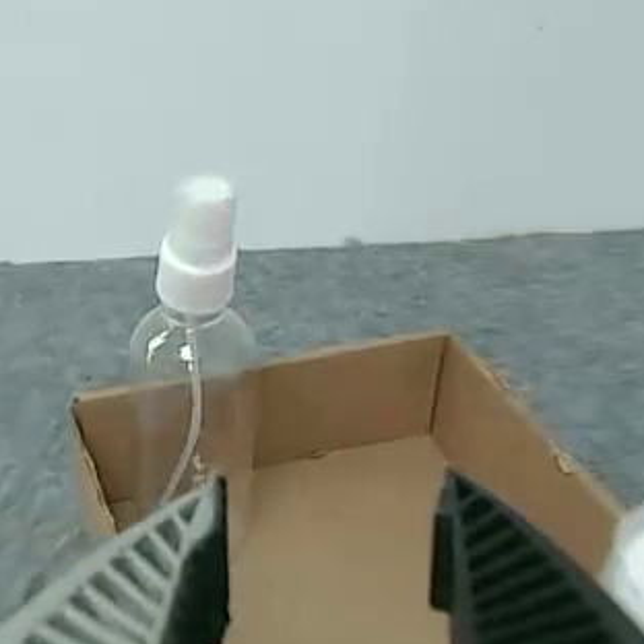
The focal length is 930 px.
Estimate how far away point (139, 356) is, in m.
0.29
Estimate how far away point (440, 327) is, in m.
0.49
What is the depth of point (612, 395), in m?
0.46
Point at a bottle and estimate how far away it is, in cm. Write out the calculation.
Position in the image: (192, 345)
Edges: (130, 346), (254, 343)
Apparent size = sqrt((254 - 130)**2 + (346 - 343)**2) = 124 px
Physical size ~ 3.9 cm
Depth = focal length * physical size / apparent size = 930 * 3.9 / 124 = 29.2 cm
